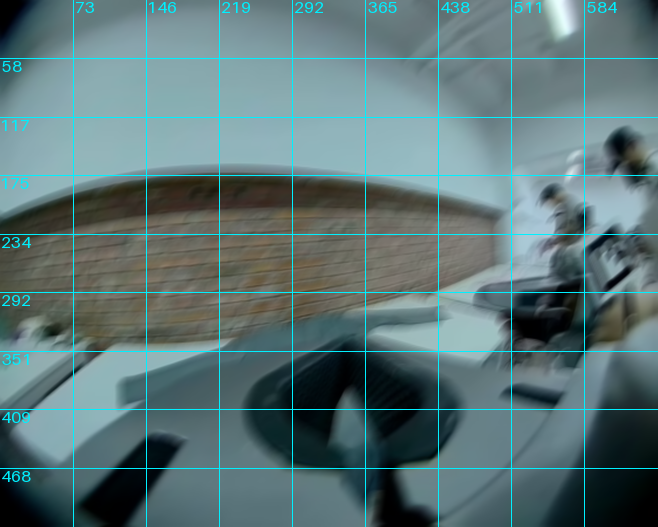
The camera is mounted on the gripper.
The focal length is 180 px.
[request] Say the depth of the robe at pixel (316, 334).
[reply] 25.5 inches
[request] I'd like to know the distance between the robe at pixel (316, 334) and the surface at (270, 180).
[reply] 27.7 inches
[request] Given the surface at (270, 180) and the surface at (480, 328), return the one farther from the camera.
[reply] the surface at (270, 180)
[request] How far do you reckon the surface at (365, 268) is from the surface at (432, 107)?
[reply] 60.6 inches
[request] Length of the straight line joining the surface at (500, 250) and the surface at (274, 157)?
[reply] 117.9 inches
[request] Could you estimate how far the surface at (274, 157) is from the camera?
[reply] 25.0 inches
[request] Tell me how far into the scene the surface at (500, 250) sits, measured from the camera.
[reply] 74.4 inches
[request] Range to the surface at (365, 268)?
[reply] 38.8 inches
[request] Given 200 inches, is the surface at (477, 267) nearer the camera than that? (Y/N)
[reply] Y
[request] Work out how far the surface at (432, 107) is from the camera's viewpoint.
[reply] 41.1 inches
